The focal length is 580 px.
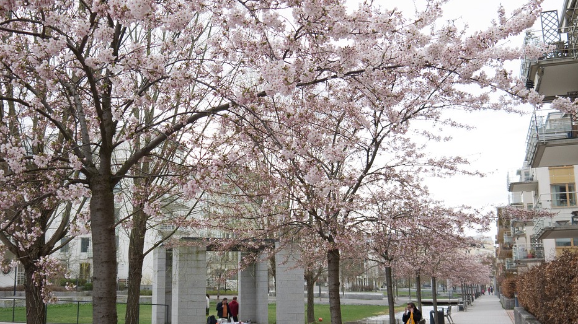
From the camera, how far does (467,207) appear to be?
54.6ft

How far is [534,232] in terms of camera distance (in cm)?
2705

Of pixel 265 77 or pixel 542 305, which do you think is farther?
pixel 542 305

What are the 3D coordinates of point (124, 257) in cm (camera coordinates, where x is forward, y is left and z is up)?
(6334, 1816, -1057)

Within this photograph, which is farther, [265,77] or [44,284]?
[44,284]

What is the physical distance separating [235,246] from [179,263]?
3.48 m

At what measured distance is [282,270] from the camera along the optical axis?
20.6m

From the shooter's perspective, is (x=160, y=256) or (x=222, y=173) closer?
(x=222, y=173)

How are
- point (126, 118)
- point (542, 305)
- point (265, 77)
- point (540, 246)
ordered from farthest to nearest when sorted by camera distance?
point (540, 246) > point (542, 305) > point (126, 118) > point (265, 77)

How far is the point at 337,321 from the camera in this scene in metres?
10.4

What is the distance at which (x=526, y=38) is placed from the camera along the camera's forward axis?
17778 millimetres

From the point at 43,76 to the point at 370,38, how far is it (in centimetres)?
373

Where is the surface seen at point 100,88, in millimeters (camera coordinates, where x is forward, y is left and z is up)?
(6451, 2125, 833)

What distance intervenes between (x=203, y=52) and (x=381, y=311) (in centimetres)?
3999

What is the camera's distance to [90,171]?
21.0 feet

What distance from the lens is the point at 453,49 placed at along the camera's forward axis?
7.32 meters

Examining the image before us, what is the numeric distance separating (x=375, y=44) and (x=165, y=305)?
17.7 meters

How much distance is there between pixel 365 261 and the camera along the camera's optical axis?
1717cm

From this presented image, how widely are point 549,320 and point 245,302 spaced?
14688 mm

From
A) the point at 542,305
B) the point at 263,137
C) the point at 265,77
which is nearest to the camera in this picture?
the point at 265,77

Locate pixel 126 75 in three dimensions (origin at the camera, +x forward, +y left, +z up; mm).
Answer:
(7293, 2075, 1098)

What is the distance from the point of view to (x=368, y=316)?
3868cm

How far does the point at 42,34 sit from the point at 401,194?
31.0ft
